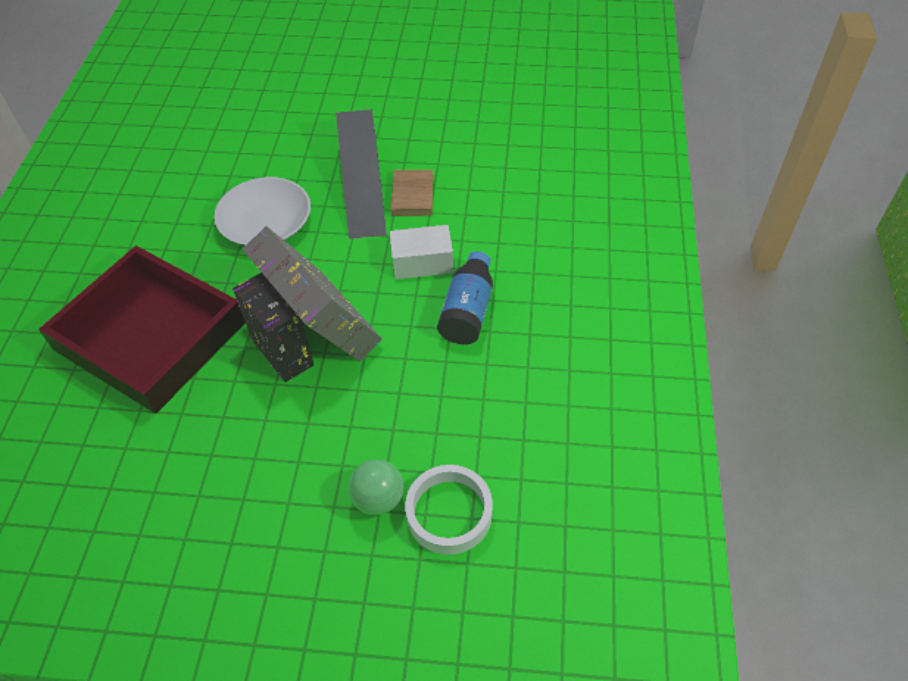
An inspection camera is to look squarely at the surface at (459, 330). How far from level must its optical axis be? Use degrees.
0

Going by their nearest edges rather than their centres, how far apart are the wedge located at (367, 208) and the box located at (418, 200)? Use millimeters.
9

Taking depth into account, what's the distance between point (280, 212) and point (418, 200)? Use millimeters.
196

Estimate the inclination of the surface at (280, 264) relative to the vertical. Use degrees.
66

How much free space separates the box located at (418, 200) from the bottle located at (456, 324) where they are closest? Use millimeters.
114

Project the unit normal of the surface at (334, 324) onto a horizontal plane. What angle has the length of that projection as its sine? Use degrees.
90

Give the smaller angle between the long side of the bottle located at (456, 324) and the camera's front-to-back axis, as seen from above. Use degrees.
16

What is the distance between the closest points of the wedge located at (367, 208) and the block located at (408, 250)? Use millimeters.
34

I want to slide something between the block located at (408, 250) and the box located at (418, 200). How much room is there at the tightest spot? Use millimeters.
60

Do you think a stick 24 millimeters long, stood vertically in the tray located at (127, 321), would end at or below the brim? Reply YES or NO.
YES

